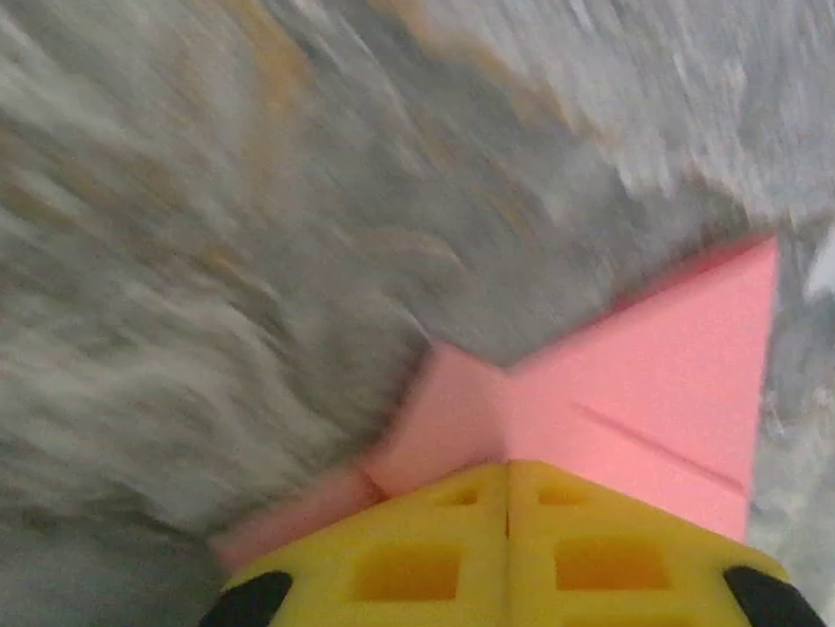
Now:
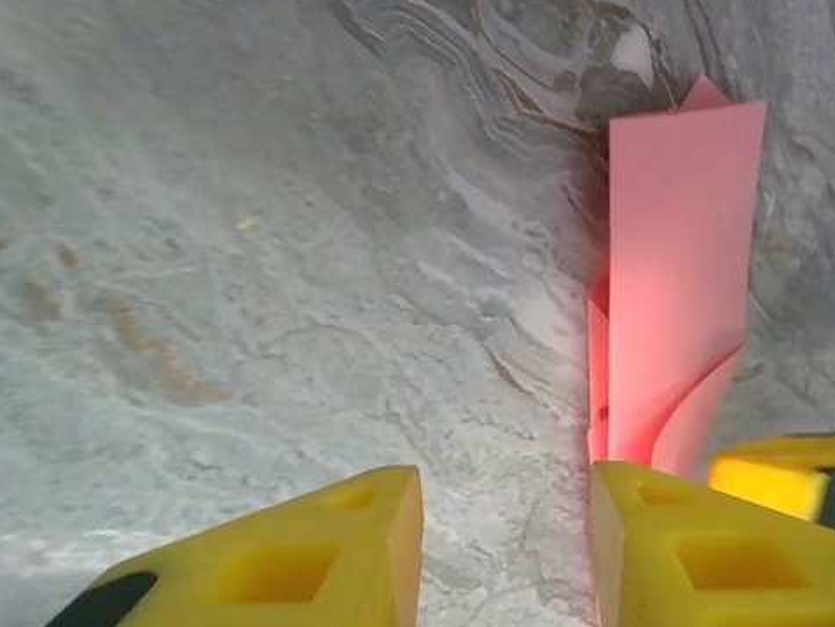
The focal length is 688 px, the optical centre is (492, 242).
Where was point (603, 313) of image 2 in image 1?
hidden
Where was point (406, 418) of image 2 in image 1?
out of view
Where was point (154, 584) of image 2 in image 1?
on the gripper
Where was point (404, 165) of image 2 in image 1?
hidden
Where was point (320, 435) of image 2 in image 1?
out of view
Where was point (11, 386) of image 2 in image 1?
out of view
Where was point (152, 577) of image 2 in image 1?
on the gripper
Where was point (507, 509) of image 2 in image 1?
out of view
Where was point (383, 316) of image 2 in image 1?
out of view
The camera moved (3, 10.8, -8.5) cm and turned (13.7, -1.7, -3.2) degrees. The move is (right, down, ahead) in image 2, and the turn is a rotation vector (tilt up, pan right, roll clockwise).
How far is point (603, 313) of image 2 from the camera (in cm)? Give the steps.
In image 1: hidden, so can't triangulate
Depth by eye ≈ 22.9 cm
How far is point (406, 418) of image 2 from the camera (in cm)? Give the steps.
In image 1: out of view, so can't triangulate
Depth by eye ≈ 18.6 cm
